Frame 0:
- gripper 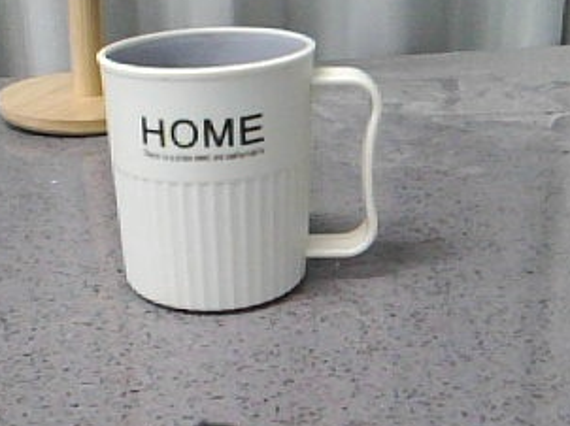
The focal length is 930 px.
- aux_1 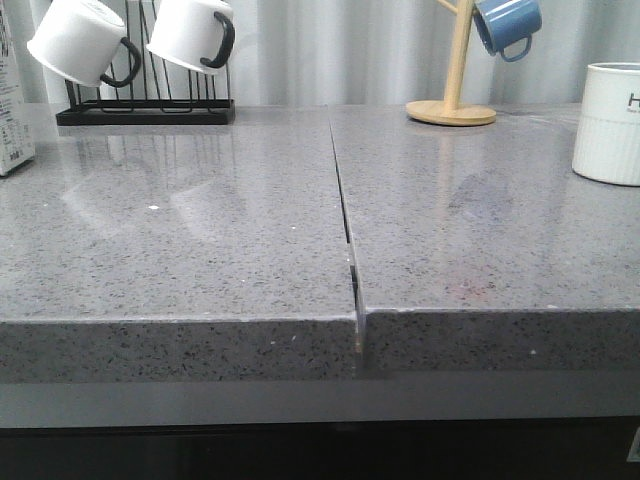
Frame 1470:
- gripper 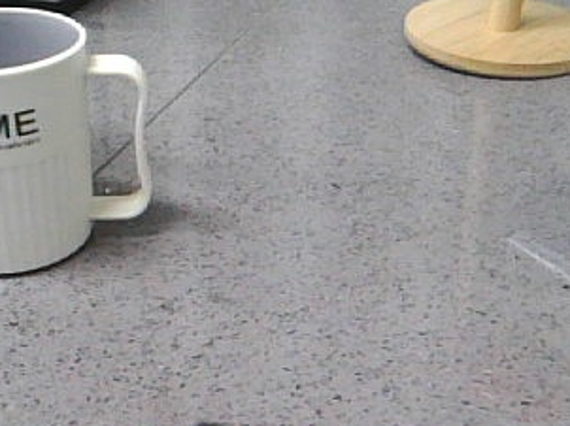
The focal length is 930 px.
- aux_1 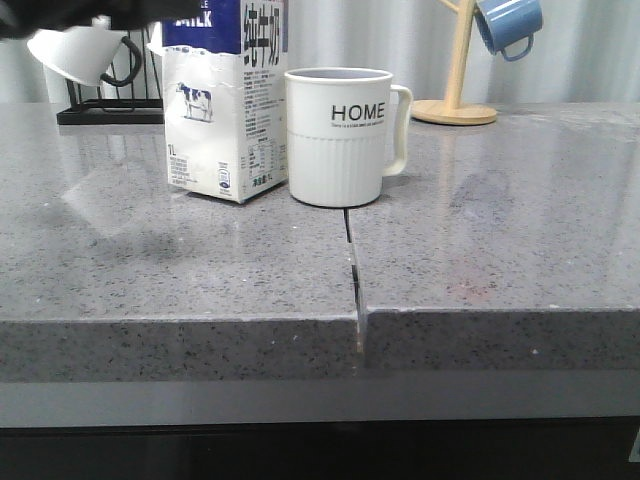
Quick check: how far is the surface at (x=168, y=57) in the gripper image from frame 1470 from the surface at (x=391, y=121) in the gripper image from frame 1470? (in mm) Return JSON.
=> {"value_mm": 171}
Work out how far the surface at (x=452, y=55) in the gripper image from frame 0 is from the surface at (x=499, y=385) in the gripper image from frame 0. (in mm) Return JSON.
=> {"value_mm": 509}
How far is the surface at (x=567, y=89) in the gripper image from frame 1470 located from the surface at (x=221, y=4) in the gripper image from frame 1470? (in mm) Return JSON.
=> {"value_mm": 274}
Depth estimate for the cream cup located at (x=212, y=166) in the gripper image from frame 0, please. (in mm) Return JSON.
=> {"value_mm": 337}
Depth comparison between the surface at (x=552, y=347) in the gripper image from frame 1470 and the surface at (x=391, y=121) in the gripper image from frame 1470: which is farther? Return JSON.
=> {"value": "surface at (x=391, y=121) in the gripper image from frame 1470"}
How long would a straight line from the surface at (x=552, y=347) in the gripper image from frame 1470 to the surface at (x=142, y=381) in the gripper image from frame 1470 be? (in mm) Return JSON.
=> {"value_mm": 158}
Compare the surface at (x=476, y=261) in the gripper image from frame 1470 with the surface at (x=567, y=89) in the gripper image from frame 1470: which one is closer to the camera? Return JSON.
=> {"value": "surface at (x=476, y=261) in the gripper image from frame 1470"}
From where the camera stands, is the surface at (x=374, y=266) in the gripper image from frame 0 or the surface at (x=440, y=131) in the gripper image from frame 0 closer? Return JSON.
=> {"value": "surface at (x=374, y=266) in the gripper image from frame 0"}
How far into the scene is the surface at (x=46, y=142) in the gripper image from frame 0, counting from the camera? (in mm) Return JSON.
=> {"value_mm": 577}
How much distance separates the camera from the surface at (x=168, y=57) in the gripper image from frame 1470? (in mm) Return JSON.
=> {"value_mm": 634}
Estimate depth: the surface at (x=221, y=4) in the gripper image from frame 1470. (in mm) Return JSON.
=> {"value_mm": 733}
